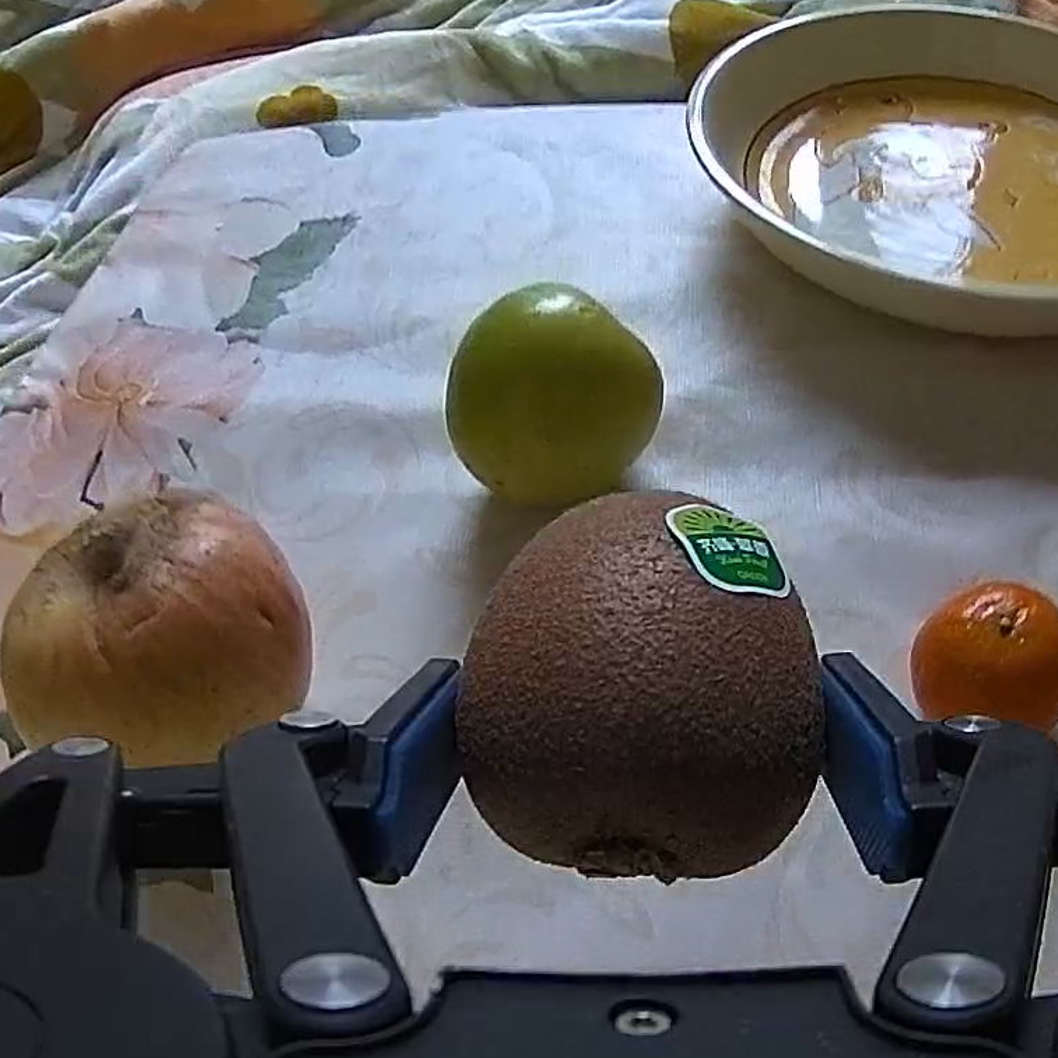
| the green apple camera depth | 24.5 centimetres. |
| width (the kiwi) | 4.2 centimetres. |
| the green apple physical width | 5.1 centimetres. |
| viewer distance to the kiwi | 11.1 centimetres. |
